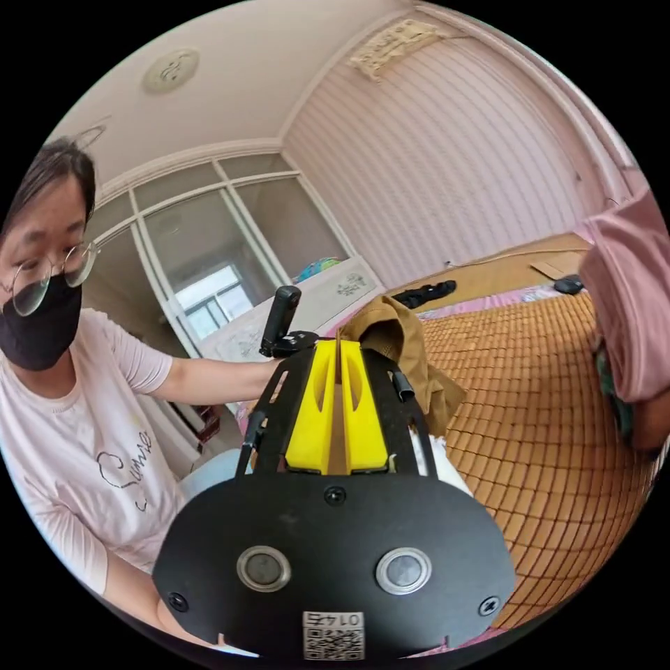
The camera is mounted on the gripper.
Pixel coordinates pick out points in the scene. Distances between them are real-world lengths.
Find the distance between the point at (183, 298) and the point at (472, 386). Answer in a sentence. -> The point at (183, 298) and the point at (472, 386) sit about 76.1 inches from each other.
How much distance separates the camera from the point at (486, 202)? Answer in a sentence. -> From the lens, the point at (486, 202) is about 38.4 inches away.
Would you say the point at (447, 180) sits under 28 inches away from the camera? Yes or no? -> No.
